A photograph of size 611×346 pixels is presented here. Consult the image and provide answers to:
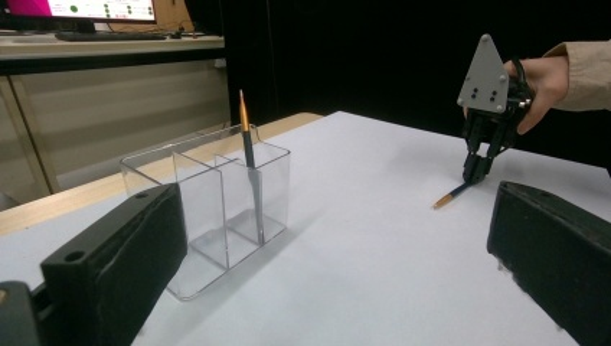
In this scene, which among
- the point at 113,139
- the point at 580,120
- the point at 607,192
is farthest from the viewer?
the point at 113,139

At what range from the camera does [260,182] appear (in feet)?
0.870

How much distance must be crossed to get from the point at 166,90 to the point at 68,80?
44.2 centimetres

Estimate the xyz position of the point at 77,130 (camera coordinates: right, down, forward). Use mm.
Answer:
(-979, -182, 1325)

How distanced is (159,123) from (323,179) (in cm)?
147.1

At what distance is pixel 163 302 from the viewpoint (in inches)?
9.30

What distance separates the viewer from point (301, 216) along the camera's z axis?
1.141 feet

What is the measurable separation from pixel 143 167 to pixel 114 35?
1667mm

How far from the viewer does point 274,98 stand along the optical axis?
5.386 ft

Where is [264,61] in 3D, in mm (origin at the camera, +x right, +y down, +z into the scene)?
(-203, -545, 1524)

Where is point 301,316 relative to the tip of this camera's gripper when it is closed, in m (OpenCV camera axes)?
(-0.013, 0.099, 0.118)

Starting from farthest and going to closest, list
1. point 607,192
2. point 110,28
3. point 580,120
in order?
point 110,28 > point 580,120 > point 607,192

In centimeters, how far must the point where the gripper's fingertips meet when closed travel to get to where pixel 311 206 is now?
25.8

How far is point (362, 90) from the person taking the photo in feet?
4.657

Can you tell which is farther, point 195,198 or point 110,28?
point 110,28

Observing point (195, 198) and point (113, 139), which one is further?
point (113, 139)

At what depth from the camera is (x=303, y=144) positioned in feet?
1.791

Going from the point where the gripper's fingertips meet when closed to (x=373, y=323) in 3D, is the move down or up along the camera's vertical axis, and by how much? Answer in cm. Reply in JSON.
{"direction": "down", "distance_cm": 10.3}

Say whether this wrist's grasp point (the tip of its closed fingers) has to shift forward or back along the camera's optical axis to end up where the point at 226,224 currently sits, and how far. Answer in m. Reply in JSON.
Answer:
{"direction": "forward", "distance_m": 0.132}

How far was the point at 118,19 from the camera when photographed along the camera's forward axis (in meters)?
1.581

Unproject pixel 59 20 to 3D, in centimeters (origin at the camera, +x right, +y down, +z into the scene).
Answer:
(-111.4, -68.8, 140.3)

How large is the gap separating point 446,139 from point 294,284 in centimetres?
46.8

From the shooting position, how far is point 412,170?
0.468 meters

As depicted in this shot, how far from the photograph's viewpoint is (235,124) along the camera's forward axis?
5.115 feet

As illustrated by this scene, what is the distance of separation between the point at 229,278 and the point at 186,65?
5.461ft

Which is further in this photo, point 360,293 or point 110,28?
point 110,28

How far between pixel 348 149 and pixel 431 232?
9.29 inches
